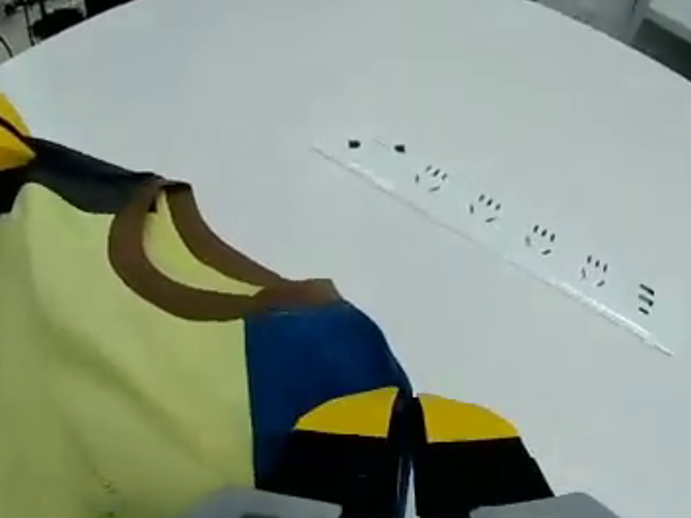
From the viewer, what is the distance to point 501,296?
217mm

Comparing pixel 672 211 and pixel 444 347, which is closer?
pixel 444 347

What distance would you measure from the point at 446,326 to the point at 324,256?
0.08 meters

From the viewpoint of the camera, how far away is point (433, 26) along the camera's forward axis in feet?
1.47

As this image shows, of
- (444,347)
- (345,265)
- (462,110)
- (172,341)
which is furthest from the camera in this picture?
(462,110)

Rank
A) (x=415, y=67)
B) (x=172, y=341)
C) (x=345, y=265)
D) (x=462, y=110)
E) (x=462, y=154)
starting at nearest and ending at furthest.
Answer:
(x=172, y=341) → (x=345, y=265) → (x=462, y=154) → (x=462, y=110) → (x=415, y=67)

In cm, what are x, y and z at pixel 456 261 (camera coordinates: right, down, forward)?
(6.3, 0.2, 23.0)

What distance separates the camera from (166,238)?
0.21 m

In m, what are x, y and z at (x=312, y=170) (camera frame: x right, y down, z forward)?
(-0.022, -0.058, 0.268)

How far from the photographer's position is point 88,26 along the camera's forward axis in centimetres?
41.6

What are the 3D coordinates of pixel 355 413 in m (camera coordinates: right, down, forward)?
(0.002, 0.039, 0.097)

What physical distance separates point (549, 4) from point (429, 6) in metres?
1.93

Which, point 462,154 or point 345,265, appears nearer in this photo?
point 345,265

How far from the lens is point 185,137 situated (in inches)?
11.05

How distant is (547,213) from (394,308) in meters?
0.14

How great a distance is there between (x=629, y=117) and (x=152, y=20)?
0.60 metres

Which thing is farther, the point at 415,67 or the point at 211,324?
the point at 415,67

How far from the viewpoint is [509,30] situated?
47.4 cm

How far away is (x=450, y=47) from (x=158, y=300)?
0.40 m

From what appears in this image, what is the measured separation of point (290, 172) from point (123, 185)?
0.11 metres

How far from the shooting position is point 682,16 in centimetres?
100.9

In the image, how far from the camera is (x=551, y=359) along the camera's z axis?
19.4 centimetres

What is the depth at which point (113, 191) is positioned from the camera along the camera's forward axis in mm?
224
